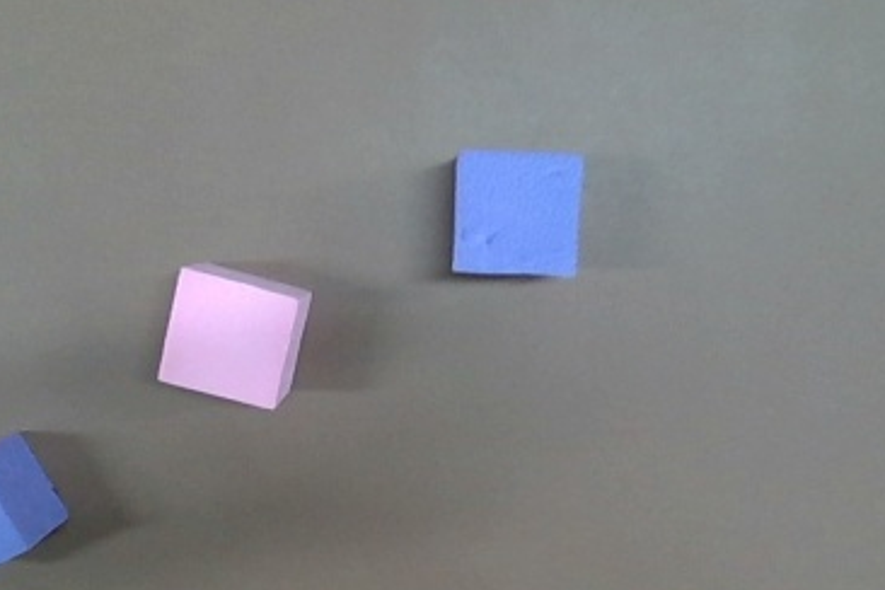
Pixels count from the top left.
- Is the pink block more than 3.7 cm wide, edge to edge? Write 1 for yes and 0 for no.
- 1
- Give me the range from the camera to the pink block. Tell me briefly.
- I'd estimate 47.0 cm.
